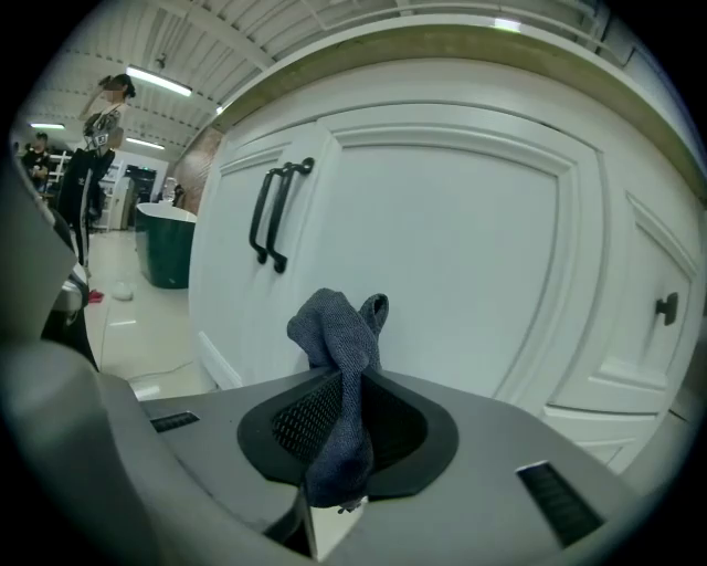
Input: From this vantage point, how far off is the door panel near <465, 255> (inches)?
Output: 4.3in, roughly.
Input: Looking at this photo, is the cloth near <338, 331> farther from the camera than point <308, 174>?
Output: No
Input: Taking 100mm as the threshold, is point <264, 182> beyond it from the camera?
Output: Yes
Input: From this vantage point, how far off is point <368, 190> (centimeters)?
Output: Its depth is about 14.0cm.
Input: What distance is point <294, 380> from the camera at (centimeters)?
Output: Somewhere near 8.1cm.
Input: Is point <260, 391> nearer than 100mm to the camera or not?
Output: Yes
